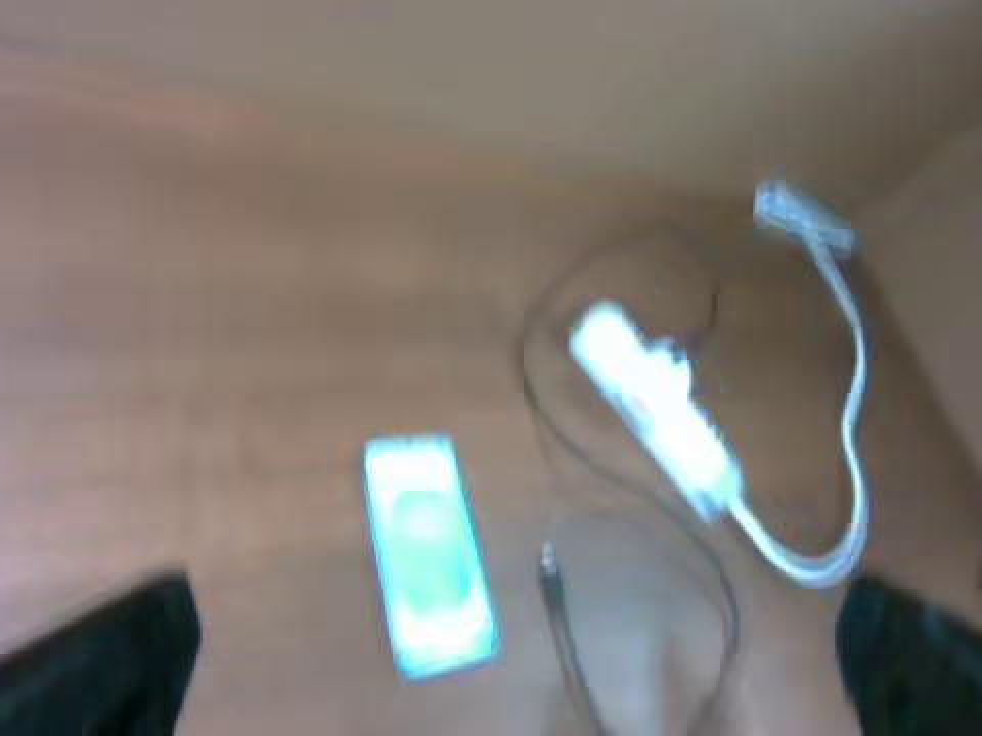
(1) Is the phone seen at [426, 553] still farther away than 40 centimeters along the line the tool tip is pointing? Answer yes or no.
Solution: no
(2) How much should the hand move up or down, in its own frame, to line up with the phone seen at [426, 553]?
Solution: down 23.7 centimeters
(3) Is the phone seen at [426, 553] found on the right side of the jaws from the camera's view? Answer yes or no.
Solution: no
